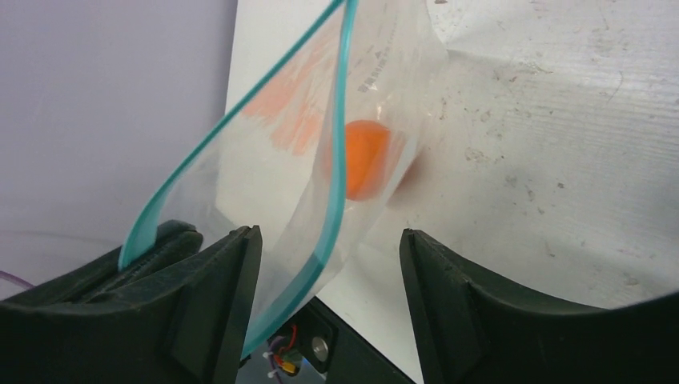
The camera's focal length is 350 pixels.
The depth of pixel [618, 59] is 21.5 centimetres.
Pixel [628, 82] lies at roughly 21.2 centimetres from the camera.
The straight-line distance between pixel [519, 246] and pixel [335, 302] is 23.1 centimetres.
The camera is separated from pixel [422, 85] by 31.9 centimetres.
